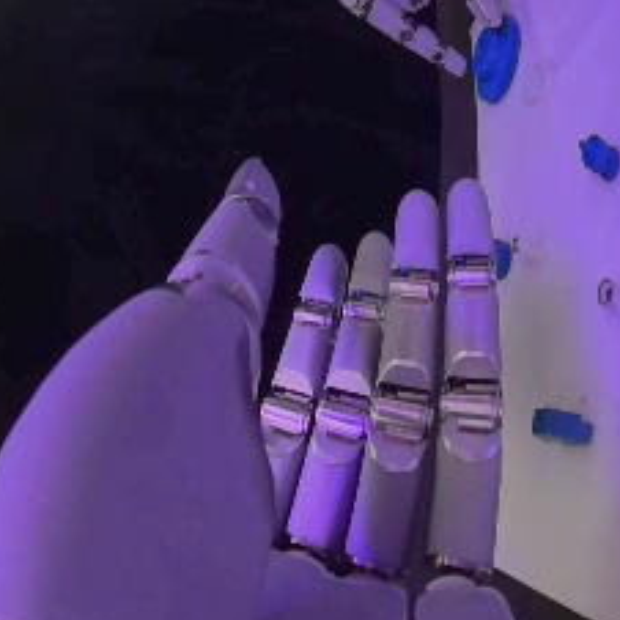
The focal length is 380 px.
1. Estimate depth: the surface at <327, 190>.
590 mm
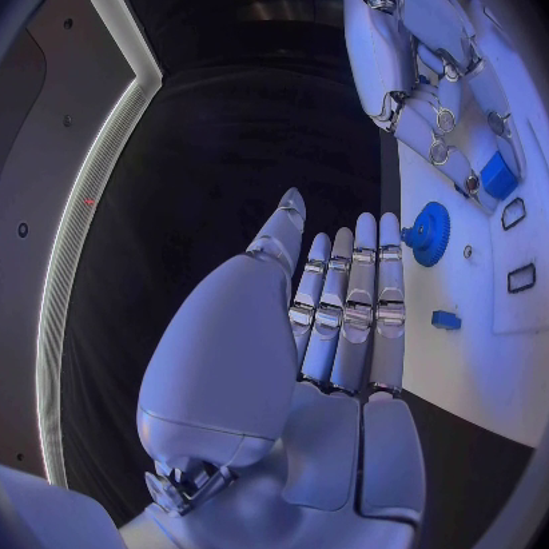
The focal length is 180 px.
2. Estimate depth: the surface at <388, 167>.
310 mm
